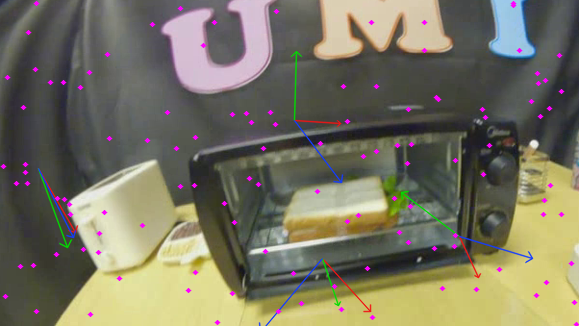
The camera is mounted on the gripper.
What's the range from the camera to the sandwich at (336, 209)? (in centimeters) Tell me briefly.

32.5 cm from the camera.

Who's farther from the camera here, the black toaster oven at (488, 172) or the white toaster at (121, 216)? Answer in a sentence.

The white toaster is farther.

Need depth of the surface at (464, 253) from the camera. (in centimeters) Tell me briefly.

Estimated at 30.9 cm.

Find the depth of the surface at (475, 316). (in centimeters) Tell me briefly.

23.3 cm or so.

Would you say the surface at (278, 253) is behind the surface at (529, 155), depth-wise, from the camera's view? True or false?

False

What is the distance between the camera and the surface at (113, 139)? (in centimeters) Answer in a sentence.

The surface at (113, 139) sits about 83.5 cm away.

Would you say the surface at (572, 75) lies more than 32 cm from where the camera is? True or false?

True

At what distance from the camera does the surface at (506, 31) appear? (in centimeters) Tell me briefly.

68.4 cm.

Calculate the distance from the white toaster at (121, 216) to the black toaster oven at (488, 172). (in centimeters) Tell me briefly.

57.4 cm or so.

